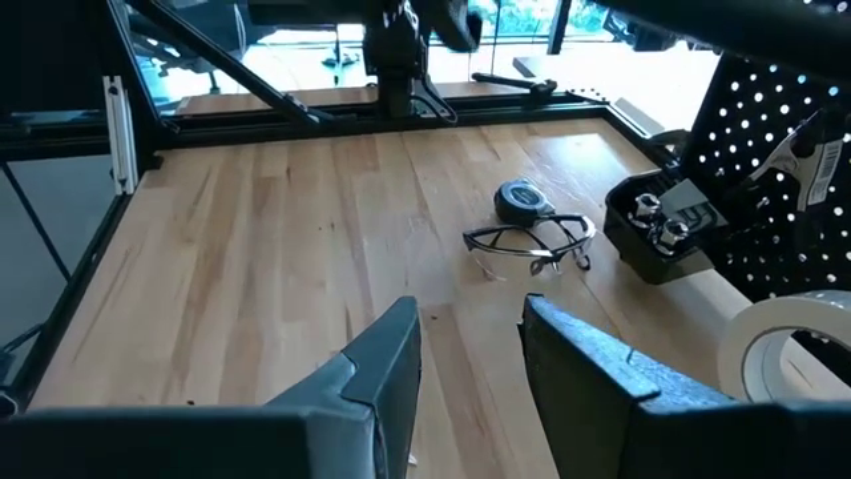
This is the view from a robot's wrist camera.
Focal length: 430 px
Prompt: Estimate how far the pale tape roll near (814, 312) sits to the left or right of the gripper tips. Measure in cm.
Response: Right 21.3 cm.

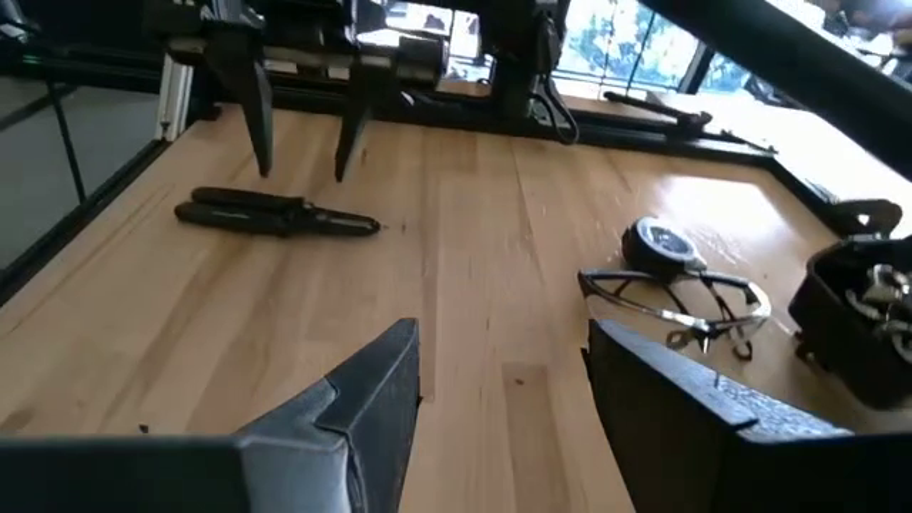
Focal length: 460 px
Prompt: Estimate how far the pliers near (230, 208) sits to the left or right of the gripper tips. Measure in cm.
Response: Left 20.6 cm.

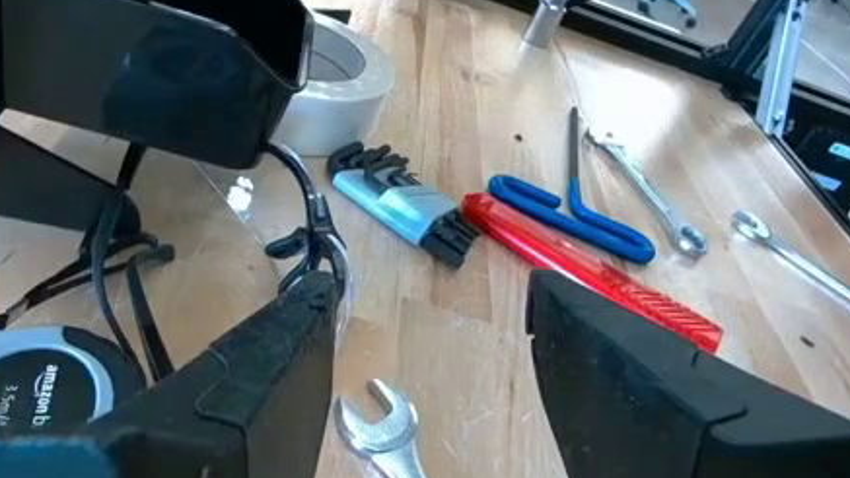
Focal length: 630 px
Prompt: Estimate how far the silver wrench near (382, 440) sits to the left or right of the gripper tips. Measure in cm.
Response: Left 1.1 cm.

